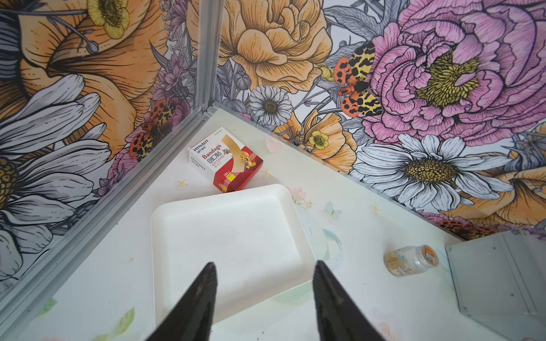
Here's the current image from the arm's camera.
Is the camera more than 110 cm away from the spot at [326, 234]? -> no
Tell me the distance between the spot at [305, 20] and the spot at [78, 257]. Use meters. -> 0.564 m
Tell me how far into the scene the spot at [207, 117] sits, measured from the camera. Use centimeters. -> 55.7 cm
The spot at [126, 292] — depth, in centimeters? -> 28.7 cm
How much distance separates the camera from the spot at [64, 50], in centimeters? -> 21.7 cm
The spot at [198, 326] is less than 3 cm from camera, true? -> no
